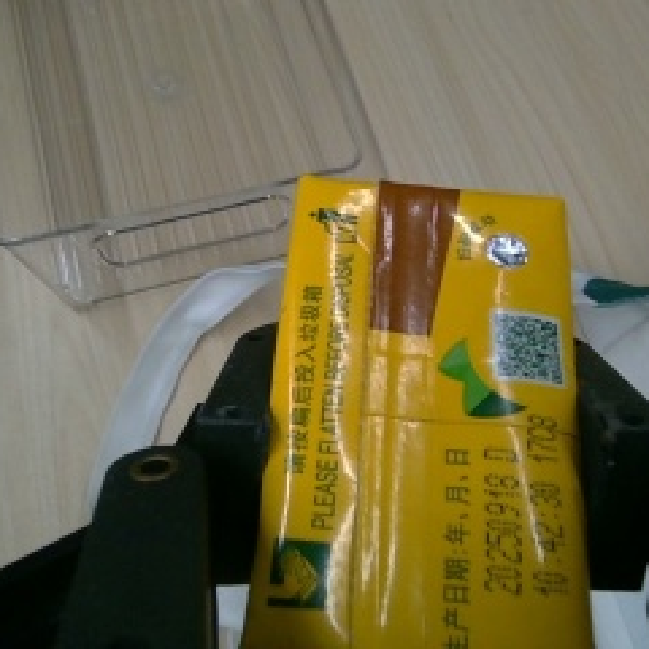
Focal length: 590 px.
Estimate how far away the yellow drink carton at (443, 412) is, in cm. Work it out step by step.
Real size ~ 4.0 cm
Endpoints: (271, 412), (574, 412)
Size in the image = 574 - 271 = 303 px
Depth = focal length * real size / size in the image = 590 * 4.0 / 303 = 7.8 cm
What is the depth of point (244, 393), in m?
0.080
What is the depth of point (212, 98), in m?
0.348
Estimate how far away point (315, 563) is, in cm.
7.1
